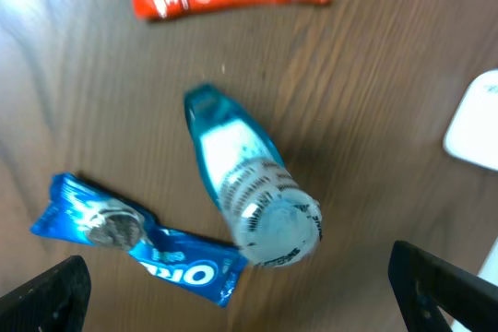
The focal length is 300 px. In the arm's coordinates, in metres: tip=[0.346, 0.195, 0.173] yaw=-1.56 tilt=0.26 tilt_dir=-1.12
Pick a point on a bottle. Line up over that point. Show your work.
Bottle: pixel (270, 211)
Where the gripper would land: (182, 141)
Error right in the image ≈ 0.016 m
Error up in the image ≈ 0.018 m (measured in the arm's xy plane; from this camera angle, the point appears below the landing spot)
Image right, in the arm's axes = (cos(yaw), sin(yaw)) = (cos(-1.56), sin(-1.56)) = (0.011, -1.000)
Image up, in the arm's axes = (-sin(yaw), cos(yaw)) = (1.000, 0.011)
Move = error right * image right + error up * image up = 0.016 * (0.011, -1.000) + 0.018 * (1.000, 0.011) = (0.018, -0.016) m
Goal = tip + move = (0.346, 0.195) + (0.018, -0.016) = (0.364, 0.179) m
Distance to move = sqrt(0.018^2 + (-0.016)^2) = 0.024 m
Lined up before moving (within 0.02 m)? 0.024 >= 0.02, so no
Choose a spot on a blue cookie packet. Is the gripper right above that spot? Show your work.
Blue cookie packet: pixel (91, 218)
Where the gripper would land: (182, 141)
Error right in the image ≈ -0.076 m
Error up in the image ≈ -0.051 m
Image right, in the arm's axes = (cos(yaw), sin(yaw)) = (cos(-1.56), sin(-1.56)) = (0.011, -1.000)
Image up, in the arm's axes = (-sin(yaw), cos(yaw)) = (1.000, 0.011)
Move = error right * image right + error up * image up = -0.076 * (0.011, -1.000) + (-0.051) * (1.000, 0.011) = (-0.052, 0.075) m
Goal = tip + move = (0.346, 0.195) + (-0.052, 0.075) = (0.294, 0.270) m
Distance to move = sqrt((-0.052)^2 + 0.075^2) = 0.091 m
Lined up (within 0.02 m)? 0.091 >= 0.02, so no
